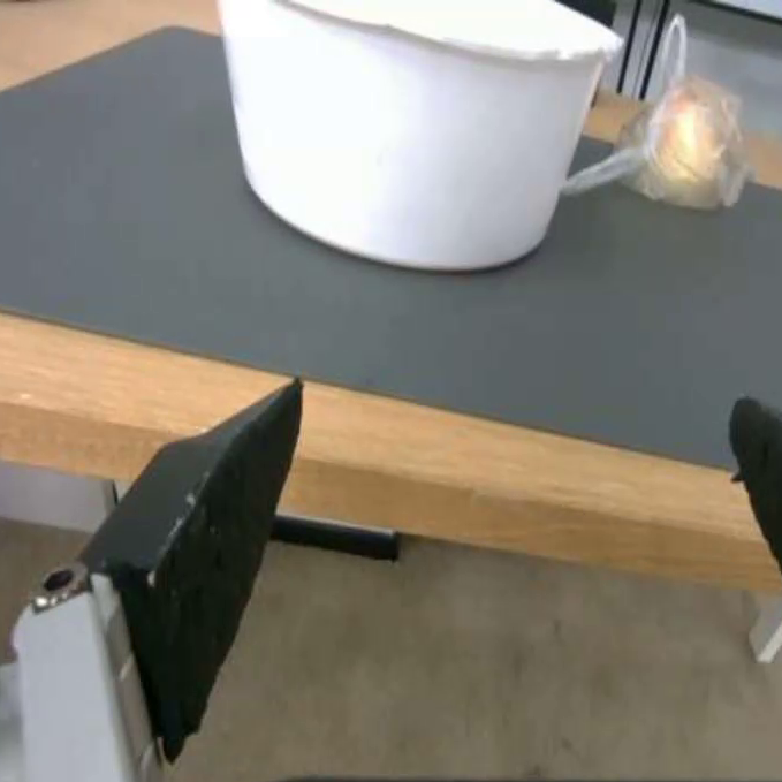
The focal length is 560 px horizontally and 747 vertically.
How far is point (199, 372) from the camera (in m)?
0.217
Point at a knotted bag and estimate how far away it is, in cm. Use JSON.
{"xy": [690, 145], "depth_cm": 43.4}
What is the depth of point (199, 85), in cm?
42.1
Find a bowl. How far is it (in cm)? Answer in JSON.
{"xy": [409, 127], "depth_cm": 25.2}
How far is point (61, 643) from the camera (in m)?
0.069
